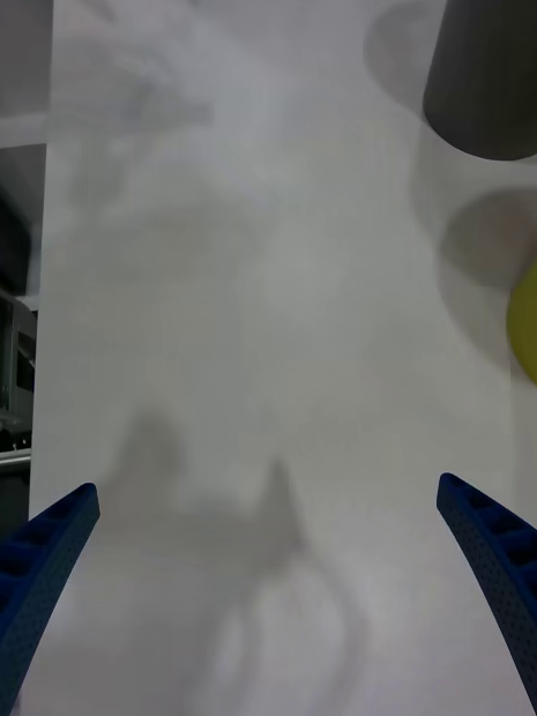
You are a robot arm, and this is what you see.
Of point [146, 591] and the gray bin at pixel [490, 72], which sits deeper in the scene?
The gray bin at pixel [490, 72].
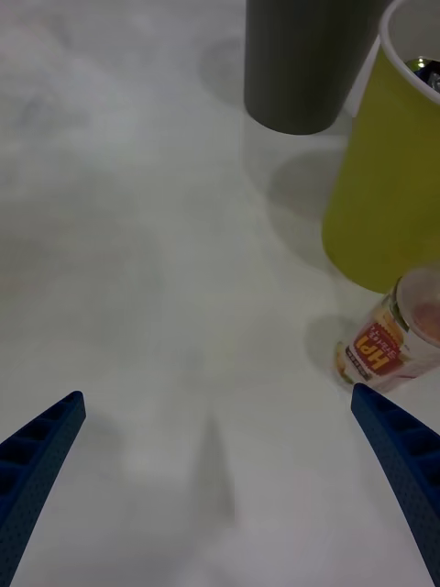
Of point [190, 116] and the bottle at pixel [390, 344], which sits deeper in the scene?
Point [190, 116].
